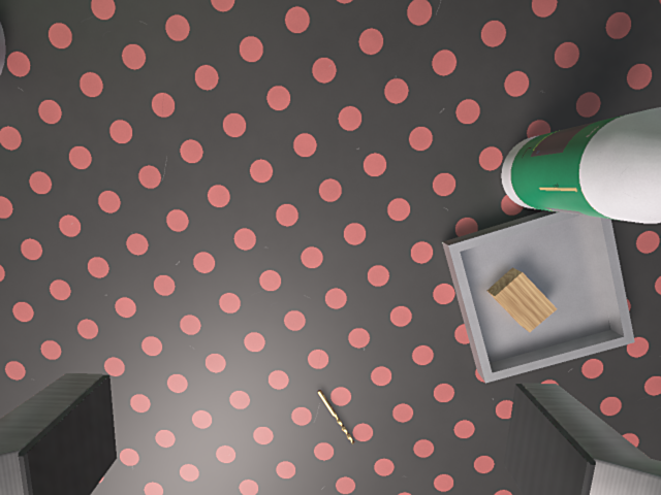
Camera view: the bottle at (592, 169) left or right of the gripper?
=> Right
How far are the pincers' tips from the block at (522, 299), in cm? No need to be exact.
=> About 23 centimetres
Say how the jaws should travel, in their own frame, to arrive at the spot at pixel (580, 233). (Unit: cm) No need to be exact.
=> Right 20 centimetres, up 2 centimetres, forward 19 centimetres
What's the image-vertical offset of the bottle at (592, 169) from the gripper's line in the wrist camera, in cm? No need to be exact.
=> Up 6 centimetres
